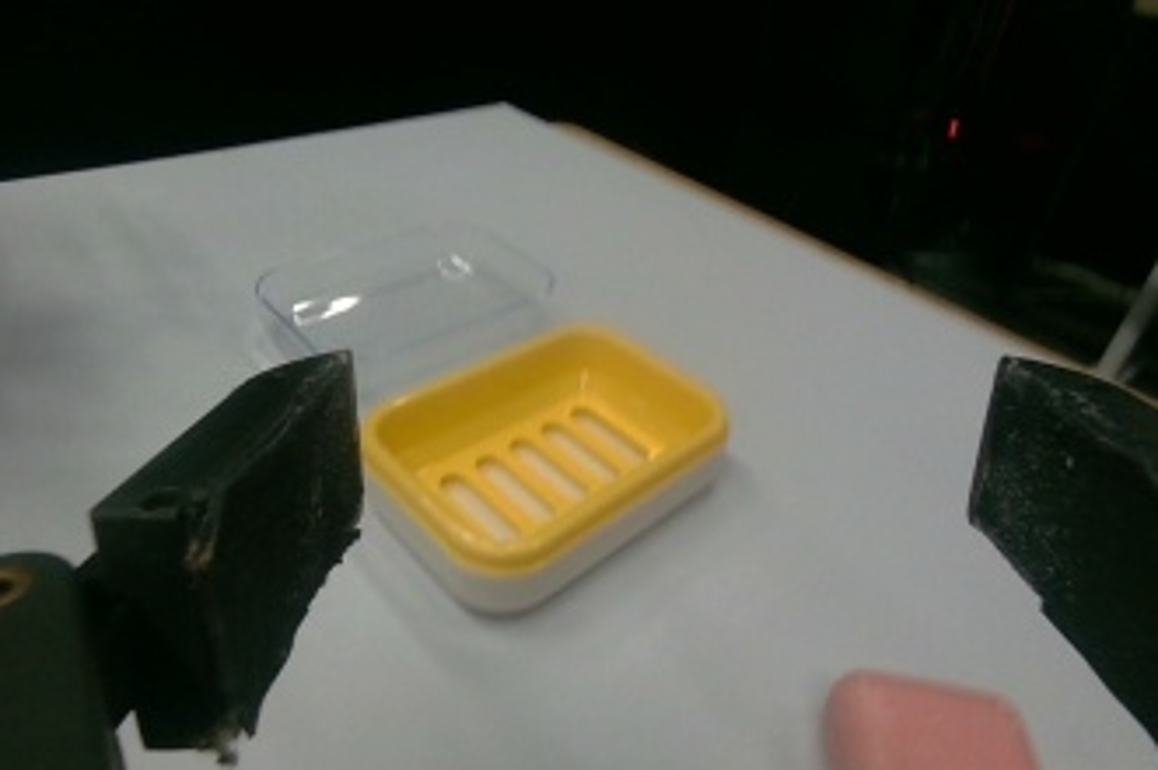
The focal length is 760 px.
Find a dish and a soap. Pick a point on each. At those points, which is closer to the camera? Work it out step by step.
Dish: pixel (544, 456), depth ≈ 31.2 cm
Soap: pixel (925, 729), depth ≈ 20.6 cm
Compare the depths: 20.6 < 31.2
Answer: soap
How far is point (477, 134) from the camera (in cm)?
62.9
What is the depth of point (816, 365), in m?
0.402
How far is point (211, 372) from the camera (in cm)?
34.9
